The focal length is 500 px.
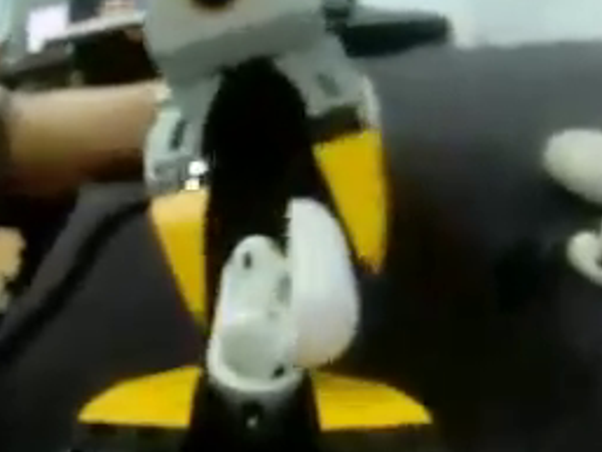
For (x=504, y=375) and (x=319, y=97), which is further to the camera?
(x=319, y=97)

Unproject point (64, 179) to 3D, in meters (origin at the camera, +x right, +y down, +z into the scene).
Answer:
(-0.171, -0.030, 0.330)

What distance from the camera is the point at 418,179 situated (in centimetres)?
26.7

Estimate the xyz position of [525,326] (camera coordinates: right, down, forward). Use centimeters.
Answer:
(7.3, 3.5, 14.9)

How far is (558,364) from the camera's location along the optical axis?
13.1 cm

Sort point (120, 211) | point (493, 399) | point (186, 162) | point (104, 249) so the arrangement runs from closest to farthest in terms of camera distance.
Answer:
point (493, 399), point (186, 162), point (104, 249), point (120, 211)

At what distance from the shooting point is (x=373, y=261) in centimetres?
13.9

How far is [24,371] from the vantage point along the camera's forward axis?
15.0 centimetres

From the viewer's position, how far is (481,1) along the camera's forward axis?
40.87 inches

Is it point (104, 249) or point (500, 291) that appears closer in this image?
point (500, 291)

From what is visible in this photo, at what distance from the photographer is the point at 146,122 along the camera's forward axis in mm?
321

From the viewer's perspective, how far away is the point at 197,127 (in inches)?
7.68

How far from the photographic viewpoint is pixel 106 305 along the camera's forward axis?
0.613ft

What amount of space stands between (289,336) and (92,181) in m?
0.270

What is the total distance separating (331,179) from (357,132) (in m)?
0.024

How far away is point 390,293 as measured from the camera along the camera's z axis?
17.7 centimetres

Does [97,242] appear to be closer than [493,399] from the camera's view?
No

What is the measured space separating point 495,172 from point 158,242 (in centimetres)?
18.4

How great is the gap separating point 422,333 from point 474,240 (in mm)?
64

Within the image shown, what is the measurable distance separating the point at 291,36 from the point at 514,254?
0.437 feet

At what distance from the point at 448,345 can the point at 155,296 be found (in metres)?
0.112

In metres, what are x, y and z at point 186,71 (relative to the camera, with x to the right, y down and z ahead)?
(-0.052, -0.070, 0.214)

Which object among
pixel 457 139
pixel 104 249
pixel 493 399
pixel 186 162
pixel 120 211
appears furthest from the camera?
pixel 457 139
